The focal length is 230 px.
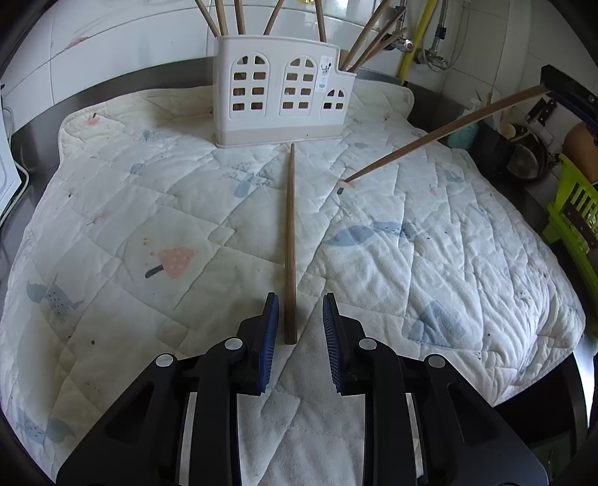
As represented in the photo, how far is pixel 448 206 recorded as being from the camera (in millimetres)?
241

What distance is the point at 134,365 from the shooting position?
0.291ft

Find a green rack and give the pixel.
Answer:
(575, 209)

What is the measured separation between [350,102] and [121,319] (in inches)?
20.34

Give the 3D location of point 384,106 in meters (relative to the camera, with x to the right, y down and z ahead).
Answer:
(0.200, -0.325, 0.459)

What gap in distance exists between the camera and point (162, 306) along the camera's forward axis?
0.385ft

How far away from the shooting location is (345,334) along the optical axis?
0.085 metres

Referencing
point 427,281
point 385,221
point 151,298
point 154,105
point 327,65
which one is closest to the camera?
point 151,298

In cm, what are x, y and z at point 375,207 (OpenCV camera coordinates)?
(7.1, -3.3, 21.2)

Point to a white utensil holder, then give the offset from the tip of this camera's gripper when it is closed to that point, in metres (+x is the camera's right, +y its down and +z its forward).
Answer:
(284, 93), offset (-0.020, -0.213, 0.106)

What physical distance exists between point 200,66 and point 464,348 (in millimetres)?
495

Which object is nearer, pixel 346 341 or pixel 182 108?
pixel 346 341

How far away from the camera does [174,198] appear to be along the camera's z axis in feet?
0.601

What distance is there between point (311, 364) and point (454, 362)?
99mm

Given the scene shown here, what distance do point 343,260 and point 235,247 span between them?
0.253 feet

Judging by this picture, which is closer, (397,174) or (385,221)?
(385,221)

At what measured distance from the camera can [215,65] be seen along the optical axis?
195mm

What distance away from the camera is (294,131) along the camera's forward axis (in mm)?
282

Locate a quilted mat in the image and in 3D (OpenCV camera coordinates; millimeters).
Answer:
(429, 262), at (109, 17, 173)

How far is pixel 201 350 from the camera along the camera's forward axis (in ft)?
0.349
